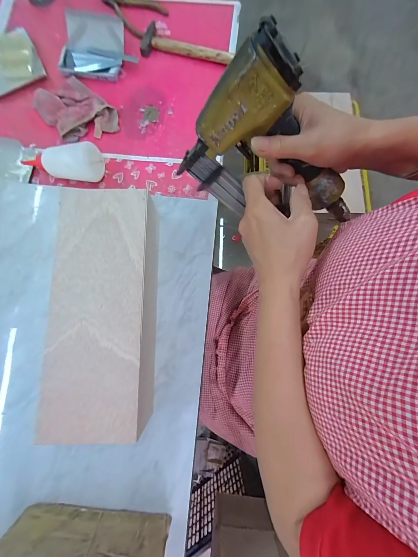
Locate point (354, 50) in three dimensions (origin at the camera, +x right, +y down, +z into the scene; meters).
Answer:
(0.846, -1.324, 1.333)

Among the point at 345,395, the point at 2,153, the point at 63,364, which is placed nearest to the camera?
the point at 345,395

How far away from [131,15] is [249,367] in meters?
0.821

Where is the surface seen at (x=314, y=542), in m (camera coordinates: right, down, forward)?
(0.074, 0.185, 0.161)

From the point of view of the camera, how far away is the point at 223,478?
0.906m

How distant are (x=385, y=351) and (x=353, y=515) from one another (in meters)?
0.115

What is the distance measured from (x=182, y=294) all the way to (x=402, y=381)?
1.022 ft

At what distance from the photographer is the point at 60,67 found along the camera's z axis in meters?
0.491

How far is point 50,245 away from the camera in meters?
0.417

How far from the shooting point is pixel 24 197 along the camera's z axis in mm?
430

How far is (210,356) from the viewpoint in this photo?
50.0cm

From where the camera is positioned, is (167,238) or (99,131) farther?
(99,131)

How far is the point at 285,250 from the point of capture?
0.745ft

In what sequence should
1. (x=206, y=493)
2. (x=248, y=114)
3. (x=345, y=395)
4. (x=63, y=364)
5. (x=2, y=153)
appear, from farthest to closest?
(x=206, y=493), (x=2, y=153), (x=63, y=364), (x=248, y=114), (x=345, y=395)

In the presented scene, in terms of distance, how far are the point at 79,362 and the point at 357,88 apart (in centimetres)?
192.9

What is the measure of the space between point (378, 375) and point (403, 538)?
0.085m

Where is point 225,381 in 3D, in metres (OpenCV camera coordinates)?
(0.032, 0.204, 0.453)

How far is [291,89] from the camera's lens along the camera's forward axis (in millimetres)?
210

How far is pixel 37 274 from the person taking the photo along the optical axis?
0.410 metres

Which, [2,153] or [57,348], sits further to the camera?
[2,153]

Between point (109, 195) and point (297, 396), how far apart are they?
34.8 cm

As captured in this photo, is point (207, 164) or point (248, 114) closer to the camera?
point (248, 114)

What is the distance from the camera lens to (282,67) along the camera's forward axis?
0.194 metres
